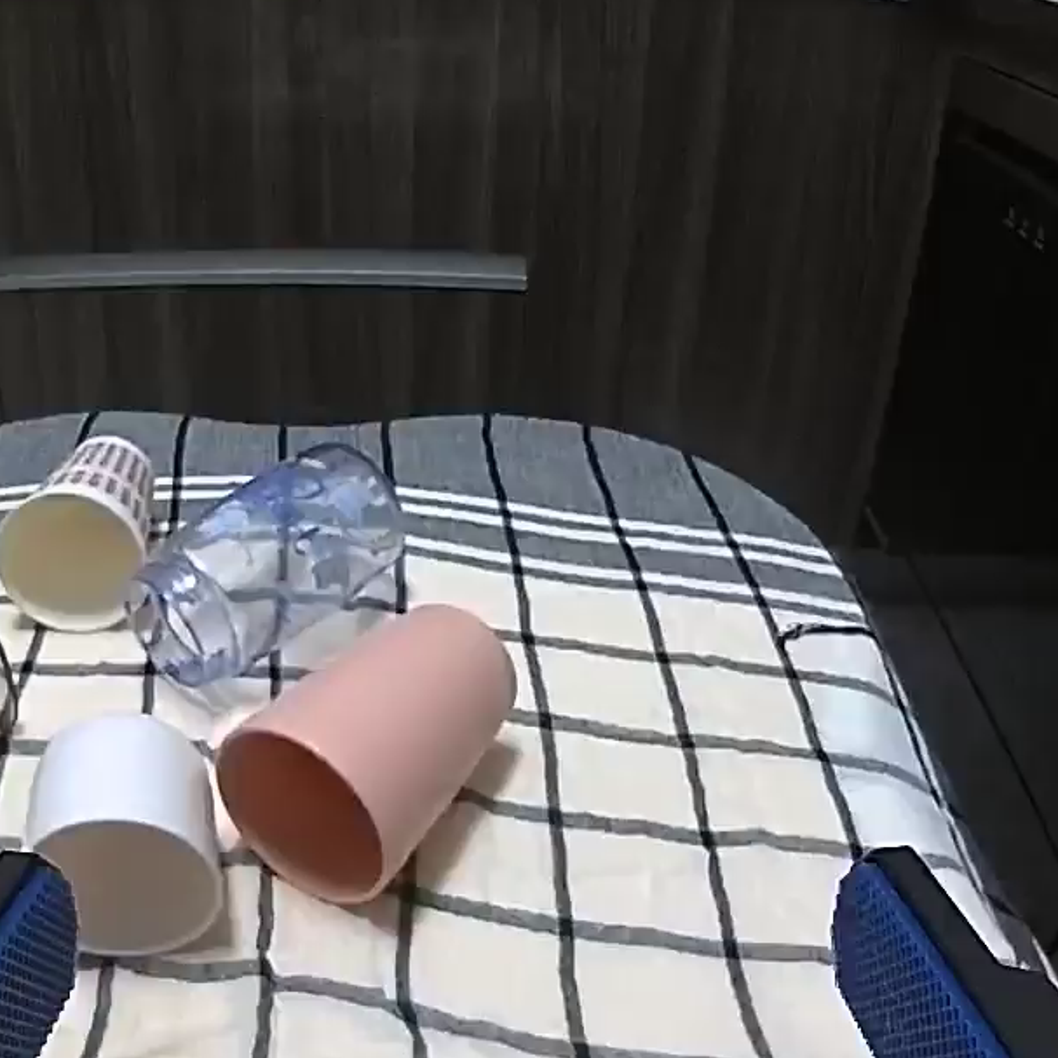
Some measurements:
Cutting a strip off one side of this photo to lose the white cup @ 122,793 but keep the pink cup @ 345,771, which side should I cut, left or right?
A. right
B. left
B.
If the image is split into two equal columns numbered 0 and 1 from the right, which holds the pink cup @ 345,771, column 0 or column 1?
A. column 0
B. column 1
B.
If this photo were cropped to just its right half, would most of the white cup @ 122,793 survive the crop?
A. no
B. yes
A.
